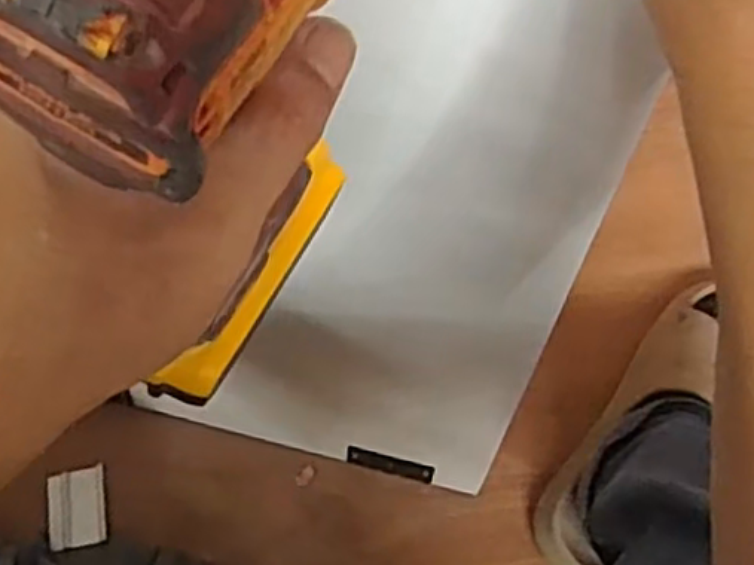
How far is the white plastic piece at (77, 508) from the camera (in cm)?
79.2
